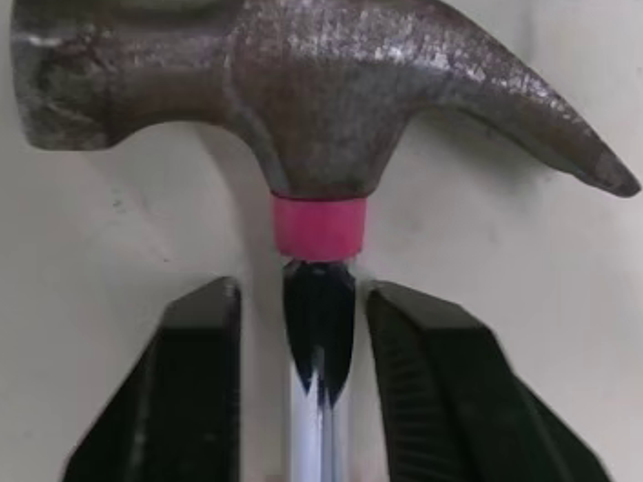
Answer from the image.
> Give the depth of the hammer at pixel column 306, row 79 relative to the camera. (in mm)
77
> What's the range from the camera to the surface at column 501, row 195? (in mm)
102
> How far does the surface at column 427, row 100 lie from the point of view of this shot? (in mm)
81
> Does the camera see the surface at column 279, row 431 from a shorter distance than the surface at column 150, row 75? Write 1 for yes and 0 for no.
0
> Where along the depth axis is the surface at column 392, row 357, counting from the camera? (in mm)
90
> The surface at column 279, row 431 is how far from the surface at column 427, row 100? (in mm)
57
